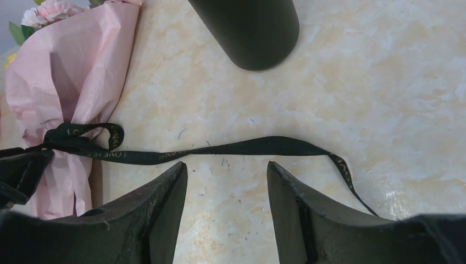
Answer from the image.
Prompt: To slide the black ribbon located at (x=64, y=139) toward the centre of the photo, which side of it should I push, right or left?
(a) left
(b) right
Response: (a) left

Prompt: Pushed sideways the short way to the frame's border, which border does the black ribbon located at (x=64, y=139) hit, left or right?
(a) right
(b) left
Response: (b) left

